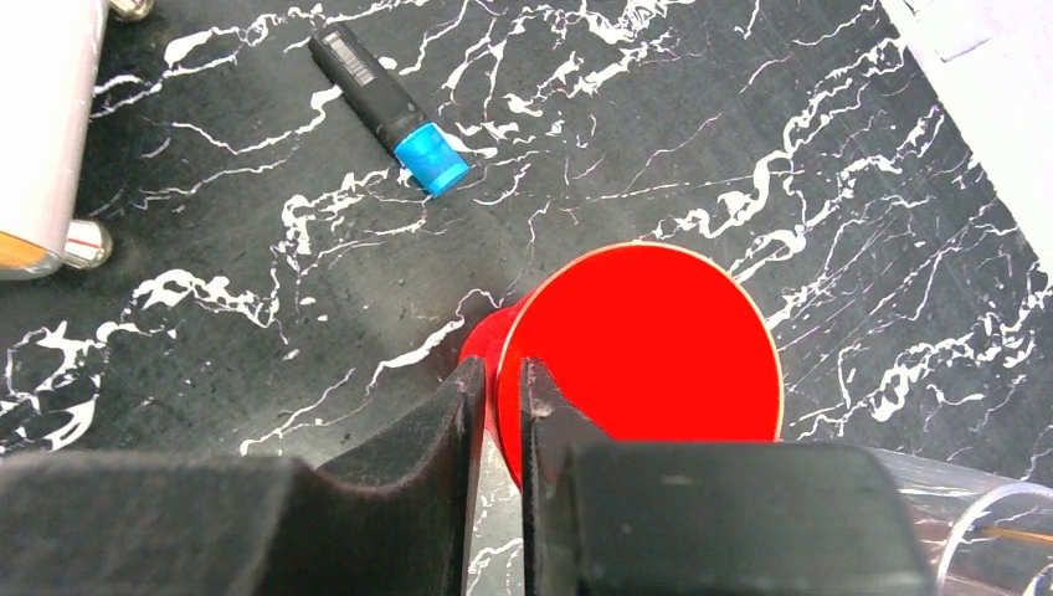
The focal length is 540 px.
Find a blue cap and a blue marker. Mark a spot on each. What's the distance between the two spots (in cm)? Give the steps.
Blue cap: at (426, 154), depth ≈ 28.5 cm
Blue marker: at (393, 117), depth ≈ 28.4 cm
Gap in the image plane ≈ 2.6 cm
Depth gap = 28.5 - 28.4 = 0.1 cm
Total distance = √(gap in the image plane² + depth gap²) = √(2.6² + 0.1²) = 2.6 cm
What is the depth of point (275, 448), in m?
0.27
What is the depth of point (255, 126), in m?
0.28
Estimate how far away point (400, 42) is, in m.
0.30
